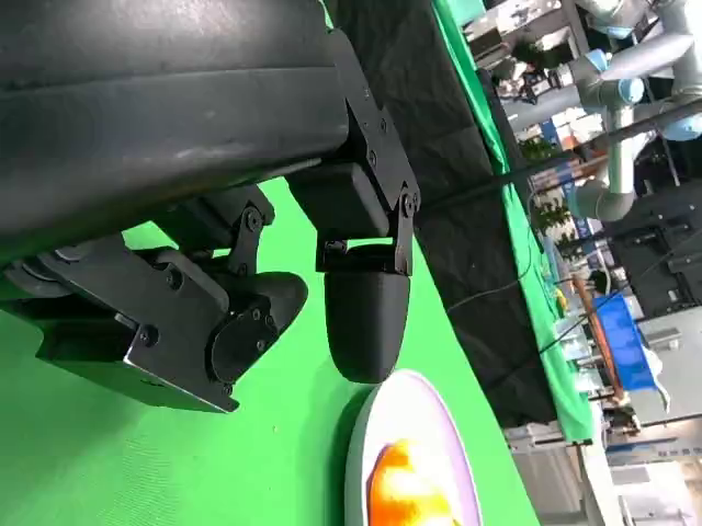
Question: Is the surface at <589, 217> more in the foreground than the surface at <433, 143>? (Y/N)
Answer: N.

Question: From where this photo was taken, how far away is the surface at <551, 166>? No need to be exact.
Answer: 845 mm.

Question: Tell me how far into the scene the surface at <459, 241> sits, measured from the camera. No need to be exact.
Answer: 977 mm.

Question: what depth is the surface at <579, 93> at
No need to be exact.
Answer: 1430 mm.

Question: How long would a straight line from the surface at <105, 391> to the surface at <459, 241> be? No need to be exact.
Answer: 890 mm.

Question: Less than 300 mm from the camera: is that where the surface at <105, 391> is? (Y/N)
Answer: Y.

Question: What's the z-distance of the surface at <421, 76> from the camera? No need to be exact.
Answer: 903 mm.

